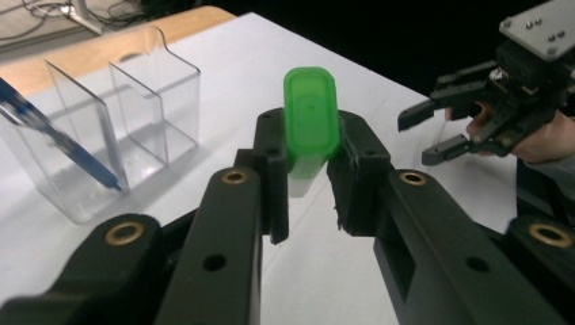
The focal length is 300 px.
The distance from the holder at column 122, row 127 to the marker at column 311, row 122 is 165 mm.
Measured from the camera, the pen at column 90, row 165 is 197 mm away.
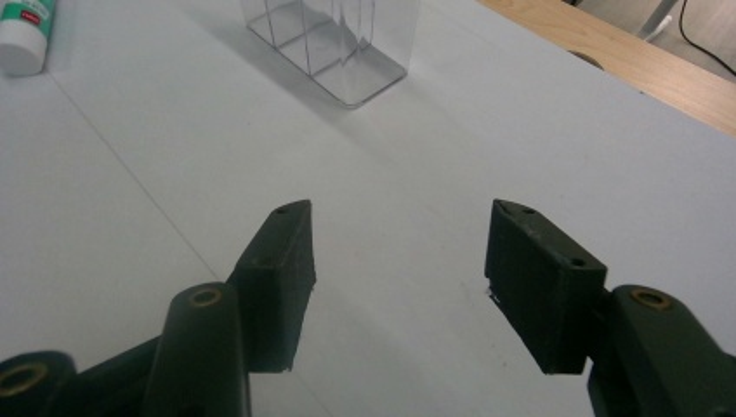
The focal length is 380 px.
The distance from the spot at pixel column 348, row 73 to the spot at pixel column 219, row 132 is 89 mm.
Measured from the camera, the spot at pixel column 61, row 153 is 226 mm away.
